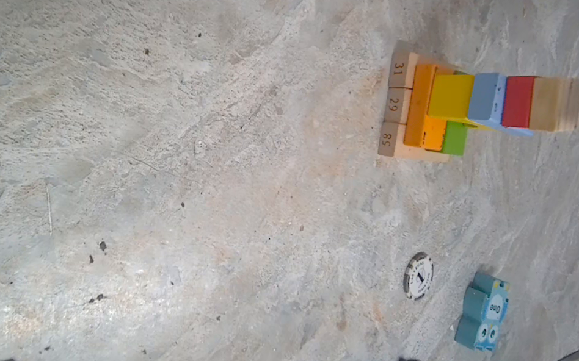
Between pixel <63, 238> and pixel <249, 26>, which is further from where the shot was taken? pixel <249, 26>
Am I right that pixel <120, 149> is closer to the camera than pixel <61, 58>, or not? no
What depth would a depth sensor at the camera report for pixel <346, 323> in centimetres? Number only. 35.5
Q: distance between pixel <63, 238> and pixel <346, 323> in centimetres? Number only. 24.0
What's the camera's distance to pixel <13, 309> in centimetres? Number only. 18.0
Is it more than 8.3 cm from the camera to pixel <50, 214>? yes
